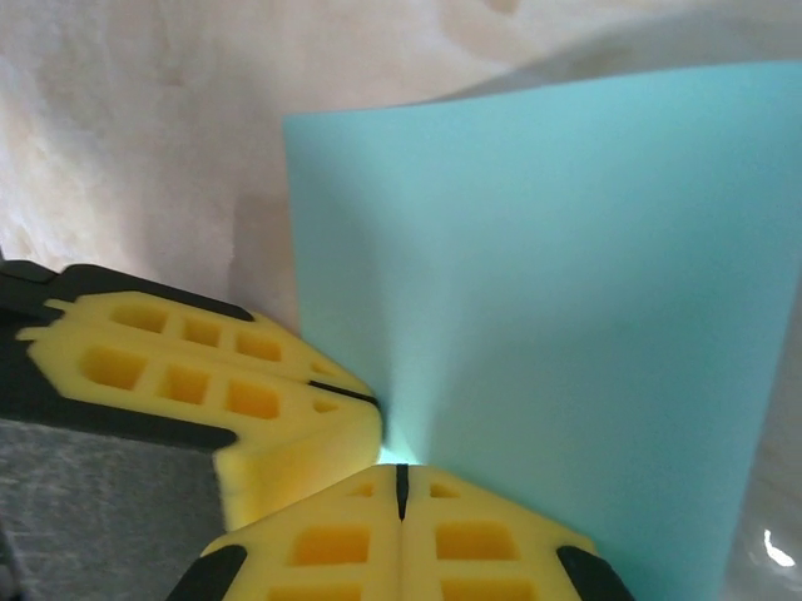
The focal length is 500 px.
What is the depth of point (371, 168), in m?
0.094
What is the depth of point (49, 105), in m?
0.166
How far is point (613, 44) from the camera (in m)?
0.065
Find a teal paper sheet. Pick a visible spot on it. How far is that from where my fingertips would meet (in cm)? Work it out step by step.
Where the fingertips would meet: at (404, 492), depth ≈ 9.3 cm
Teal paper sheet: at (553, 272), depth ≈ 7.8 cm
Forward = object depth − fingertip depth = 7.8 − 9.3 = -1.5 cm
Right of the fingertips ≈ 2.3 cm
Down from the fingertips ≈ -4.1 cm
Straight-line distance = √(forward² + right² + down²) = √((-1.5)² + 2.3² + (-4.1)²) = 4.9 cm
